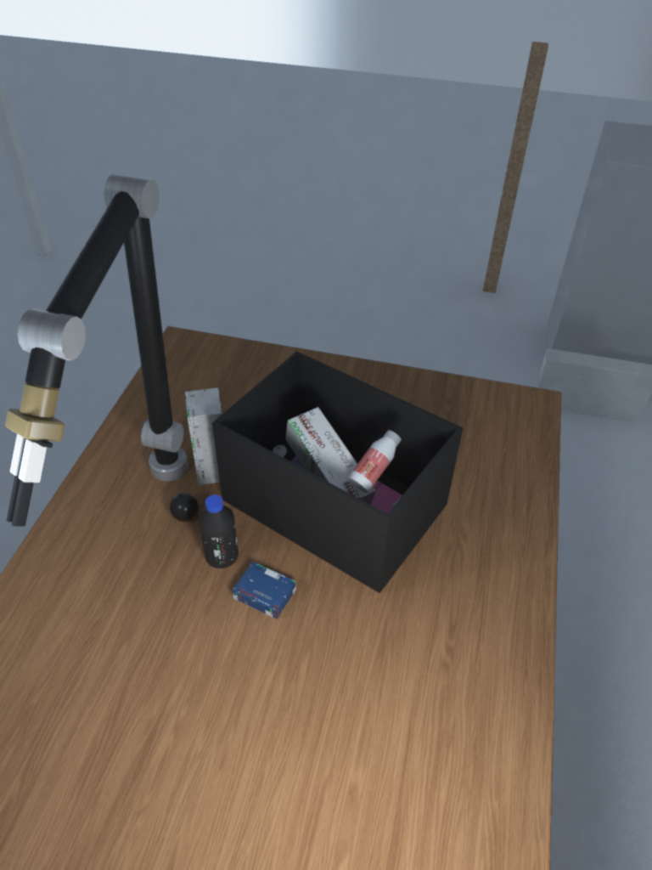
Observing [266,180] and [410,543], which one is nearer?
[410,543]

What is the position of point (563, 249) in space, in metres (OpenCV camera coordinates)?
(1.150, -0.899, 3.488)

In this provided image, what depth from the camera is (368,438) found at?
1.487m

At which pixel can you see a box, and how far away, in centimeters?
[323,452], 133.2 centimeters

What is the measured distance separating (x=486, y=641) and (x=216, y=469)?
62.3 cm

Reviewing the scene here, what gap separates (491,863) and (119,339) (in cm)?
241.8

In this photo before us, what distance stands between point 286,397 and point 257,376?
268mm

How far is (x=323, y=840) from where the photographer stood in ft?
3.383

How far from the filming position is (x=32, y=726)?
3.740ft

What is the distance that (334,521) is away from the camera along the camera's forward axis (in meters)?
1.267

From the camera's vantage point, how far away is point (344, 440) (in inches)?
60.60

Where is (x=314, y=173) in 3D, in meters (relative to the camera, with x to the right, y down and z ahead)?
(-0.064, -1.458, 4.020)

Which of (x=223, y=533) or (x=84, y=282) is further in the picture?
(x=223, y=533)

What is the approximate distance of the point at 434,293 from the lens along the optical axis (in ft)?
10.516

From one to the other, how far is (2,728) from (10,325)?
7.277 feet

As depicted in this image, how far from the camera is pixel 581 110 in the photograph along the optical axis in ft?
15.524

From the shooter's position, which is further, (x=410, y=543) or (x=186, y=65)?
(x=186, y=65)

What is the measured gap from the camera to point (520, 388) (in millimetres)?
1731
